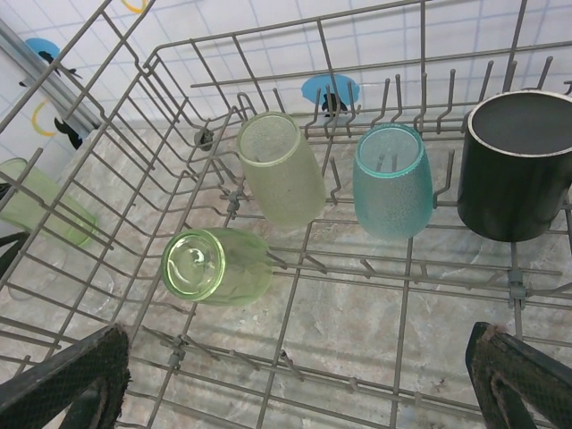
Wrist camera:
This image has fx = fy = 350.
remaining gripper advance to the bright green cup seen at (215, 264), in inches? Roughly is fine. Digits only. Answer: 7
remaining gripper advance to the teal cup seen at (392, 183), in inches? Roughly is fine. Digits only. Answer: 8
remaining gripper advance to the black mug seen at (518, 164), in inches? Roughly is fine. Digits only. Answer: 7
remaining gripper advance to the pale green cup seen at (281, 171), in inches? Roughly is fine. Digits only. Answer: 9
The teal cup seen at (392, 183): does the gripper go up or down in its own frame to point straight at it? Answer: down
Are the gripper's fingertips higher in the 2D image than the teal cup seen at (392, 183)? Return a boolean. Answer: false
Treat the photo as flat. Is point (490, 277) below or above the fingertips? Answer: above
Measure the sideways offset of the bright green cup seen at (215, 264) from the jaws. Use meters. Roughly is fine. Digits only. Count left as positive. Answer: +0.07
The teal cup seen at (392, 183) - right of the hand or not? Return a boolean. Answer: true
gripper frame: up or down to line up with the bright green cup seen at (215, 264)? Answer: down
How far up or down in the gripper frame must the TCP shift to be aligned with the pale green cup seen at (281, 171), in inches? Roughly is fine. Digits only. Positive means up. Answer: -1
